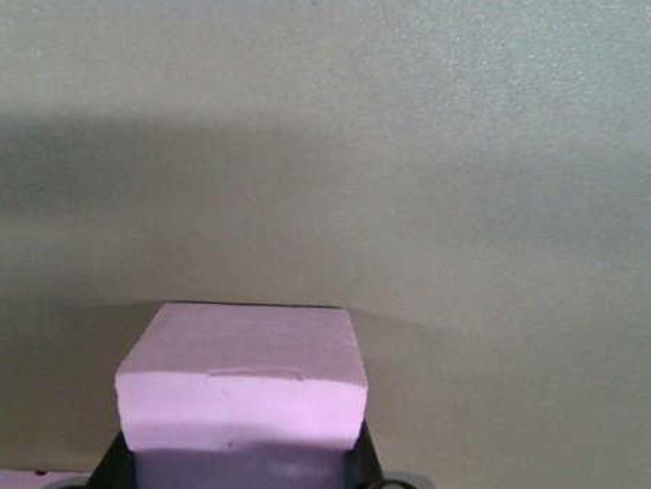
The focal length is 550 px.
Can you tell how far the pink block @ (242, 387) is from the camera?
Roughly 12.8 cm.
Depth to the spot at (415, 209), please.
Roughly 18.4 cm.
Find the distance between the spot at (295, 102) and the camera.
Roughly 17.3 cm.
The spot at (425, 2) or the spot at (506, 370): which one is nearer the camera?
The spot at (425, 2).
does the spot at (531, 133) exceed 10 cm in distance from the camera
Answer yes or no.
Yes.
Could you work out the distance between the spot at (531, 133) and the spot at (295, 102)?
Roughly 7.6 cm.
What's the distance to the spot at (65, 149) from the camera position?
Roughly 17.1 cm.
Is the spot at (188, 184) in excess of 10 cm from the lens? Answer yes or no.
Yes.
